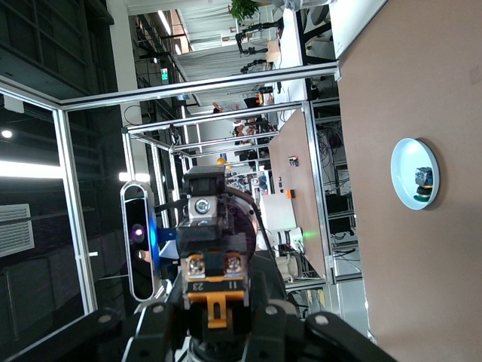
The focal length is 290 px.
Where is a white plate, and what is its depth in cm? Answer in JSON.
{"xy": [410, 154], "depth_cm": 74.5}
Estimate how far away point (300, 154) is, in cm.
221.3
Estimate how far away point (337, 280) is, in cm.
192.0
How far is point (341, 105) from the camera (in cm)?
120.8
